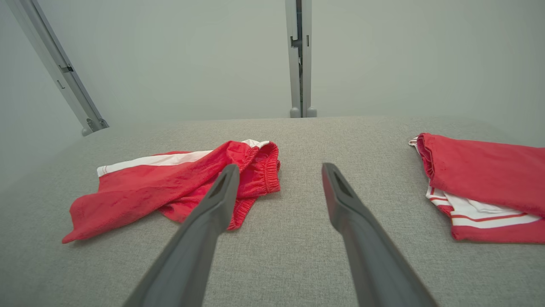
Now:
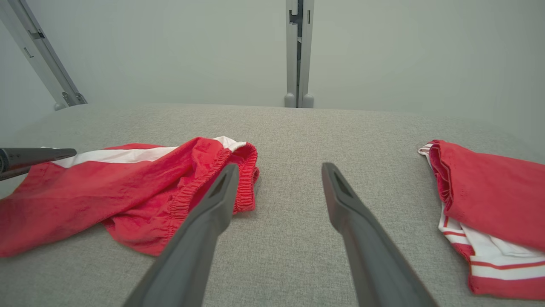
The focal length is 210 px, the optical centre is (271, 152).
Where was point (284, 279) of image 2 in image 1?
[308, 238]
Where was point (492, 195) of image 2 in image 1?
[468, 168]
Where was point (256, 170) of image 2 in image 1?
[278, 162]
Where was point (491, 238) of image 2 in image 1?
[468, 201]
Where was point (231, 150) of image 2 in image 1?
[259, 147]
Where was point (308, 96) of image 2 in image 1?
[311, 109]
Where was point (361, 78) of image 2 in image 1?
[358, 90]
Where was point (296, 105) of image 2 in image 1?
[301, 116]
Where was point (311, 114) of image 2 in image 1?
[316, 121]
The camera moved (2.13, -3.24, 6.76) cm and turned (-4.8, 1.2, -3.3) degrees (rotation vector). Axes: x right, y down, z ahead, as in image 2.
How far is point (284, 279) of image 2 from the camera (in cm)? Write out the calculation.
Same point in image 1: (308, 238)
Lens distortion: small
Corrected for the turn = (308, 238) rotated by (4.8, -1.2, 3.3) degrees = (298, 220)
Disparity in y = 220 − 279 = -59 px
Pixels from centre = 220 − 152 = 68 px
Depth = (focal length × move down − pixels from centre × move ahead) / disparity = (210 × (-3.24) − 68 × 6.76) / (-59) = (-680.4 − 459.68) / (-59) = -1140.08 / (-59) = 19.3 cm
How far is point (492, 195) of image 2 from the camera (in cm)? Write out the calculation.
Same point in image 1: (468, 168)
Lens distortion: too large to triangulate
Estimated depth ≈ 21.6 cm
